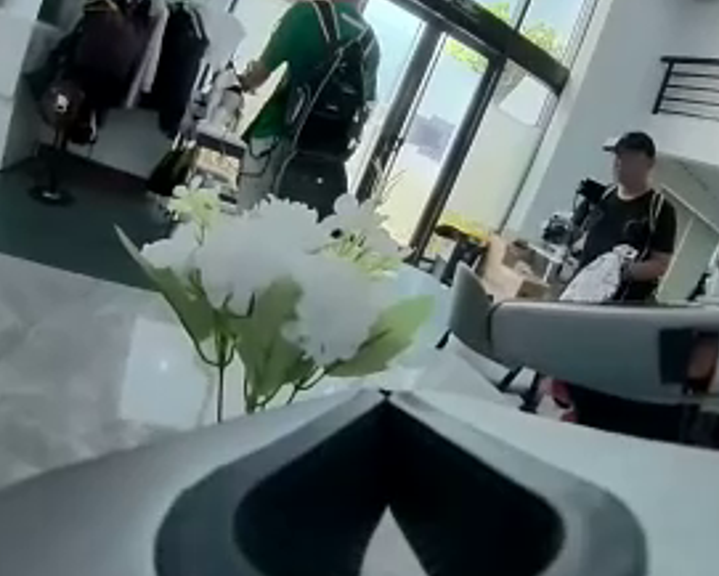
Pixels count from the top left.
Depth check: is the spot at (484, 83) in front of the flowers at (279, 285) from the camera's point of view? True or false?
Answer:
False.
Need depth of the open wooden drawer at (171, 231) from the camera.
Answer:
I don't see an open wooden drawer.
